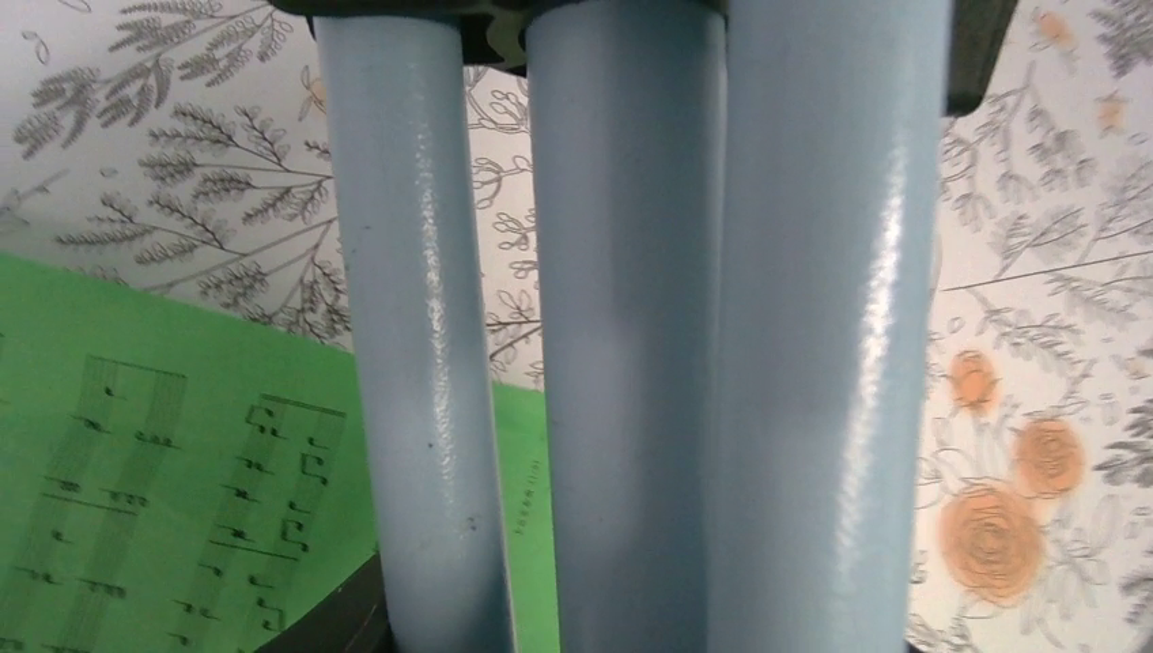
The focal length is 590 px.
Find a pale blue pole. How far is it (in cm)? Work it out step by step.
Location: (390, 57)
Edge pixels: (353, 341), (482, 328)
Size in the image = √((482 - 353)² + (341 - 328)²) = 130 px
Actual size ≈ 1.4 cm
Distance = focal length · actual size / size in the image = 590 · 1.4 / 130 = 6.4 cm
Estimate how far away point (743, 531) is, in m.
0.050
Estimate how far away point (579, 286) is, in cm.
6.2
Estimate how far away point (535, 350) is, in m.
0.188
